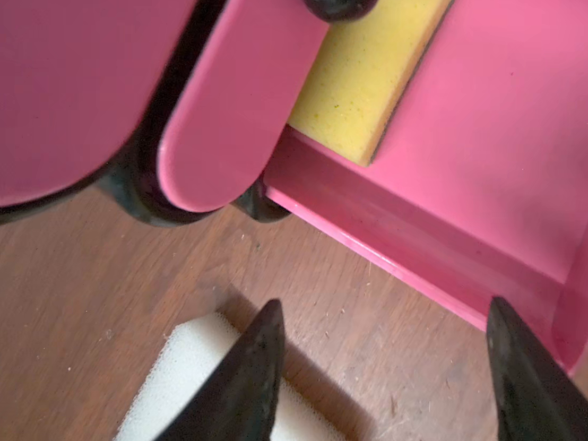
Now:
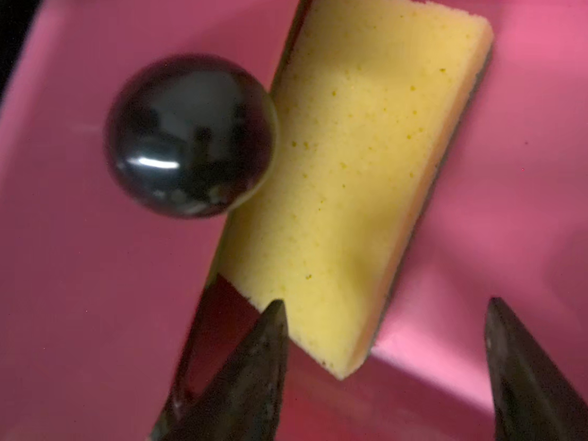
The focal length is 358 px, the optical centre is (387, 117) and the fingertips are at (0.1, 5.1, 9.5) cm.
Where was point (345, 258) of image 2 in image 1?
[363, 94]
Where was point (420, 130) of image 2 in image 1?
[418, 17]
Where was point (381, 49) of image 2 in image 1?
out of view
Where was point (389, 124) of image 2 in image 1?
[397, 13]
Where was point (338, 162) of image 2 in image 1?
[361, 35]
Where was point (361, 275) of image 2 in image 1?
[373, 105]
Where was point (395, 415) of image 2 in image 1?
[376, 211]
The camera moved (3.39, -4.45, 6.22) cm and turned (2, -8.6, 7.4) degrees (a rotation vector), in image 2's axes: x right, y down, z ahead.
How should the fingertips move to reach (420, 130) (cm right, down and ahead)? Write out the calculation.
Match in image 1: (418, 17)
Lens distortion: small, but non-square pixels can throw off triangulation
Depth ~ 11.7 cm
Right of the camera = (x - centre x) * depth / focal length = (420 - 387) * 11.7 / 358 = 1.1 cm
Down from the camera = (y - centre y) * depth / focal length = (130 - 117) * 11.7 / 358 = 0.4 cm
Offset = (right, down, depth) - fingertips = (1.1, 0.4, 11.7) - (0.1, 5.1, 9.5) = (1.0, -4.7, 2.2) cm
Between the fingers? no
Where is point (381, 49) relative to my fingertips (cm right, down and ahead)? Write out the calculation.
Match in image 1: out of view, so can't triangulate
Depth ~ 12.8 cm
Right of the camera = (x - centre x) * depth / focal length = (381 - 387) * 12.8 / 358 = -0.2 cm
Down from the camera = (y - centre y) * depth / focal length = (49 - 117) * 12.8 / 358 = -2.4 cm
Offset = (right, down, depth) - fingertips = (-0.2, -2.4, 12.8) - (0.1, 5.1, 9.5) = (-0.3, -7.5, 3.3) cm
Between the fingers? no
